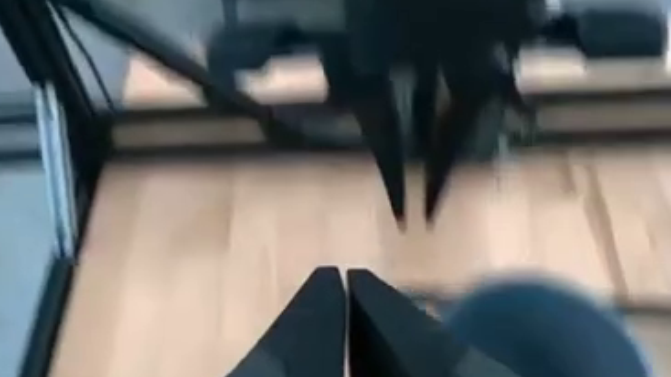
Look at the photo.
> Which of the surface at column 410, row 319 and the surface at column 46, row 48 is the camera farther from?
The surface at column 46, row 48
> Say which is more distant from the camera: the surface at column 571, row 86 or the surface at column 388, row 187.
The surface at column 571, row 86
> In three-dimensional space, how far apart are the surface at column 46, row 48 and the surface at column 514, row 4? A rough figure will do.
Roughly 424 millimeters
